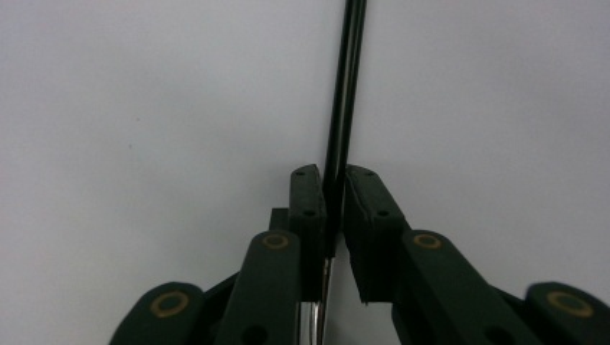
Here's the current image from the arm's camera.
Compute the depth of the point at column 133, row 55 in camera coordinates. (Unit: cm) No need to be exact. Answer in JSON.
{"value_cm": 11}
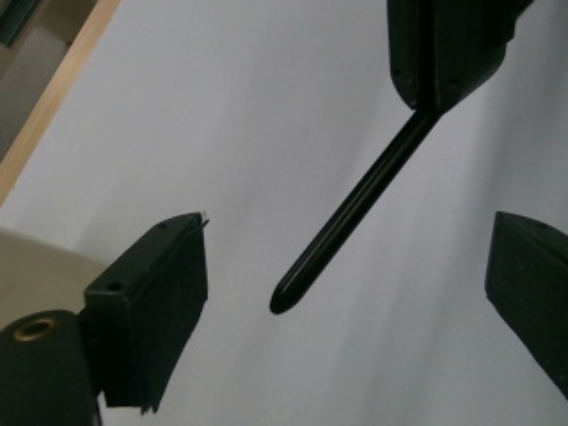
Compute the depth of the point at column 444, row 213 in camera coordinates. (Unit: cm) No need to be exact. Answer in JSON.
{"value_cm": 19}
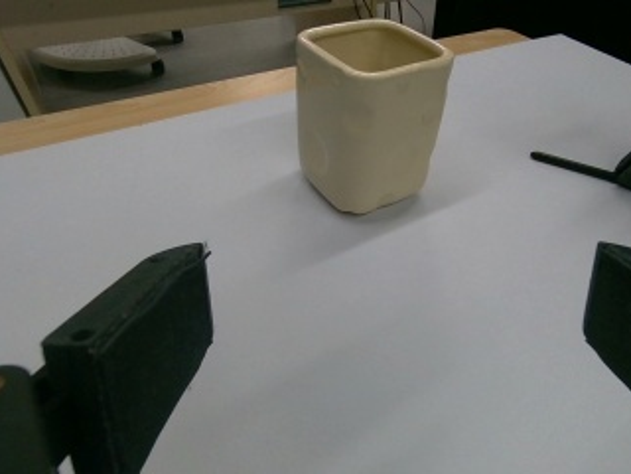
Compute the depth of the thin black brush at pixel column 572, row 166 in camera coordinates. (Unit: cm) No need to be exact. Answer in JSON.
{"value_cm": 36}
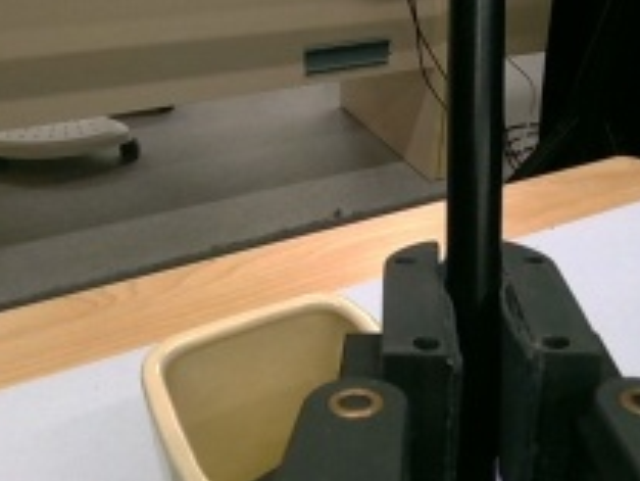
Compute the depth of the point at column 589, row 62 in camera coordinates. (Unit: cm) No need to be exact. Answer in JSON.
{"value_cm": 133}
